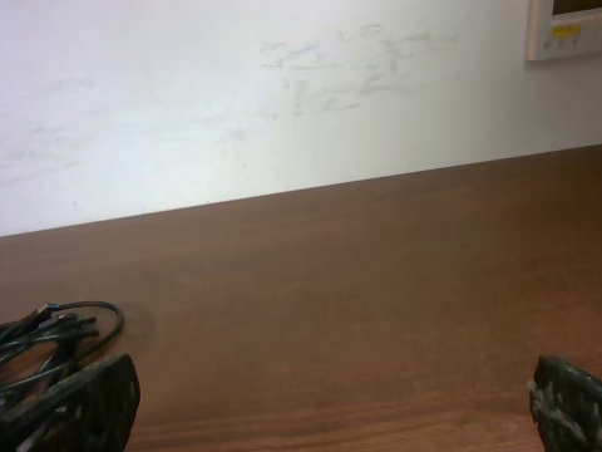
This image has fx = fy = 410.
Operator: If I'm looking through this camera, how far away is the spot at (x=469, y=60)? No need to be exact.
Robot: The depth is 21 in.
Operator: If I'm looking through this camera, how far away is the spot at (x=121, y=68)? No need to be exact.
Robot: The depth is 22 in.
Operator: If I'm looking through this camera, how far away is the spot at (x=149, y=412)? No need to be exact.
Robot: The depth is 12 in.
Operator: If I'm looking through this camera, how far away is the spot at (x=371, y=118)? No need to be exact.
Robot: The depth is 23 in.
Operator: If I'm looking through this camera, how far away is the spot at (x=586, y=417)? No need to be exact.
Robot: The depth is 3 in.
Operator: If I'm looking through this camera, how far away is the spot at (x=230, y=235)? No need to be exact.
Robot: The depth is 21 in.
